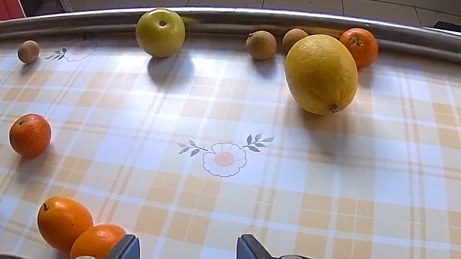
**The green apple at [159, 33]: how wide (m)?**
Edge to edge, the green apple at [159, 33] spans 0.046 meters.

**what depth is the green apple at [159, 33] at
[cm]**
The z-distance from the camera to the green apple at [159, 33] is 31.7 centimeters.

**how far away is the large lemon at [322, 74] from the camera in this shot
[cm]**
The large lemon at [322, 74] has a depth from the camera of 23.2 centimeters.

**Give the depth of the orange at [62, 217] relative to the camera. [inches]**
The camera is separated from the orange at [62, 217] by 8.4 inches.

